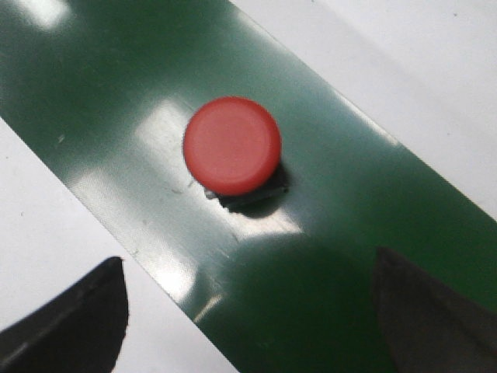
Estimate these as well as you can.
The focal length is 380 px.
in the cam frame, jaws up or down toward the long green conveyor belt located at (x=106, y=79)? Up
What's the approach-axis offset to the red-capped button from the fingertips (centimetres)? 3.3 centimeters
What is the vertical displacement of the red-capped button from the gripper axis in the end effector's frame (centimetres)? Up 3.6 centimeters
